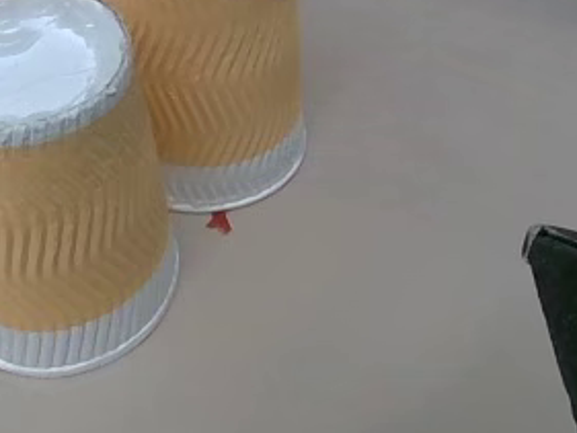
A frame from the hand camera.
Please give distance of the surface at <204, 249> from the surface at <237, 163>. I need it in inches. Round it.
1 inch.
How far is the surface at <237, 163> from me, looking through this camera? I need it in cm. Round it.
26 centimetres.
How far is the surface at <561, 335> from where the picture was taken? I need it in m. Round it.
0.10 metres.
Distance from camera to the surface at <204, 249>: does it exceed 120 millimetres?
Yes.
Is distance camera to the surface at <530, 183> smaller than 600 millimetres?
Yes.
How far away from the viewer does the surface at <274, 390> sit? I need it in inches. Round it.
9 inches.
